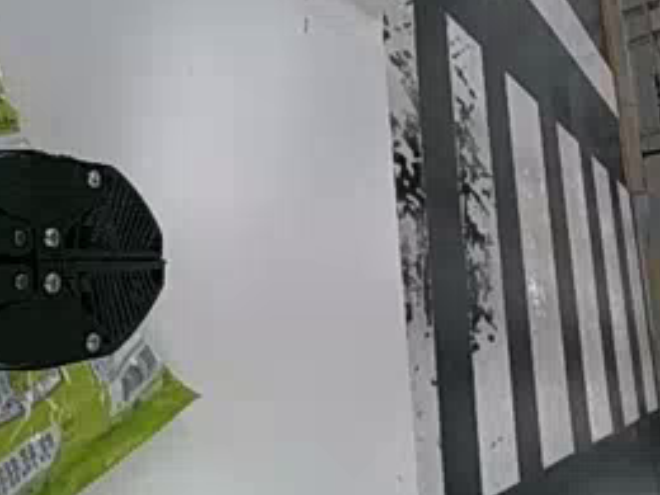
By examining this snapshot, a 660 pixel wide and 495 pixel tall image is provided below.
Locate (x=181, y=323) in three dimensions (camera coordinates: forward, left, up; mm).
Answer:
(376, 101, -52)

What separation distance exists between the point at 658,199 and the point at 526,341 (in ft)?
15.59

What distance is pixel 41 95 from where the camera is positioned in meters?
0.33

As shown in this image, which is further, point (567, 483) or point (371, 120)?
point (567, 483)

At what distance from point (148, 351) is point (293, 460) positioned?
0.590 feet

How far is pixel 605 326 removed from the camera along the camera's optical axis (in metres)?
4.23

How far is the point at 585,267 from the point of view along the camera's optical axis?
157.38 inches

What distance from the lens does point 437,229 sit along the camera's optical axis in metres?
2.31

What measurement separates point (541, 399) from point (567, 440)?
43.8cm

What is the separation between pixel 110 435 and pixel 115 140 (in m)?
0.19

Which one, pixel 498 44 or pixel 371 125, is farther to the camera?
pixel 498 44

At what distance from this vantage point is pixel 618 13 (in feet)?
20.07

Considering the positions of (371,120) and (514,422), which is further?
(514,422)

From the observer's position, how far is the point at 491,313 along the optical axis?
8.536 ft

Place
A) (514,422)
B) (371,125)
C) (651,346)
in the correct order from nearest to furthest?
1. (371,125)
2. (514,422)
3. (651,346)

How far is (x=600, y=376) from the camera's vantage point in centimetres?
389.5

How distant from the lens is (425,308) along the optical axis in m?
2.13

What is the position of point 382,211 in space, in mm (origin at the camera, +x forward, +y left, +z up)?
(596, -56, 38)

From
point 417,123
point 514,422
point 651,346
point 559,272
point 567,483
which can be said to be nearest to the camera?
point 417,123

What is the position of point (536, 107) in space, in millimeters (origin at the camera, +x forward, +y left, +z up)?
(3672, -1380, 931)

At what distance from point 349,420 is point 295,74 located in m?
0.32

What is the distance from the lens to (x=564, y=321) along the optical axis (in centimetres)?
345.8

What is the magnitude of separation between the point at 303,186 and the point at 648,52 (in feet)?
27.56
